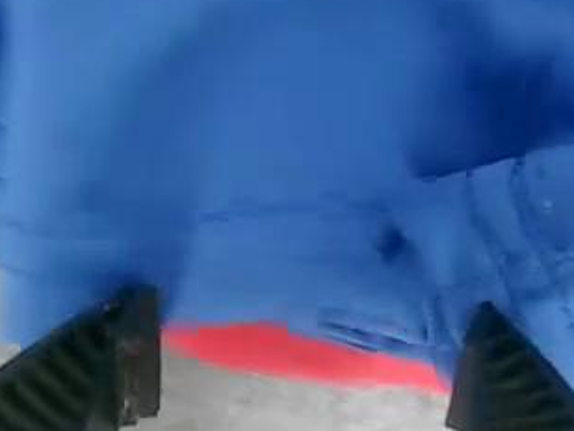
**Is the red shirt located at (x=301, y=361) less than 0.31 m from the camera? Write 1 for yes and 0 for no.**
1

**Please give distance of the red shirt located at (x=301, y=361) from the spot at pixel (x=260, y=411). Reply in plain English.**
About 0.039 m.

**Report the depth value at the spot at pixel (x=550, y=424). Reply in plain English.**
I'd say 0.102 m.

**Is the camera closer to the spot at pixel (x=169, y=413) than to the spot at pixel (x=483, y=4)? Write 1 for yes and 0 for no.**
0

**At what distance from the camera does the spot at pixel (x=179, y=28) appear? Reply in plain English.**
Estimated at 0.126 m.

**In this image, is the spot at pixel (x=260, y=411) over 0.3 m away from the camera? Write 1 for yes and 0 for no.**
0

